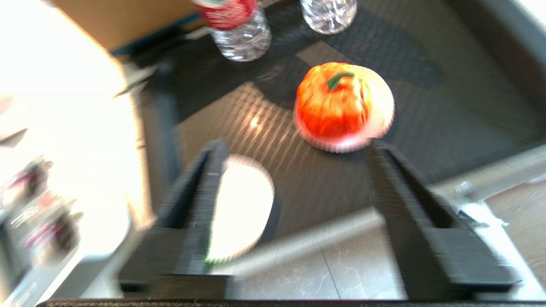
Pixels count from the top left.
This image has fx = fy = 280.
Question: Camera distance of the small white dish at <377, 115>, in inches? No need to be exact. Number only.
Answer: 10

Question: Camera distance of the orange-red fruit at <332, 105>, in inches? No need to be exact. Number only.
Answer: 10

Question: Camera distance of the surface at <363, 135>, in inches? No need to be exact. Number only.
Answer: 10

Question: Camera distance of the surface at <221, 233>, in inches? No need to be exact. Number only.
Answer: 12

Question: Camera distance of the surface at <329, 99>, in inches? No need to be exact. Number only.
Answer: 10

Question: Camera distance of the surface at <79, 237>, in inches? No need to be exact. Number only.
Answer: 11

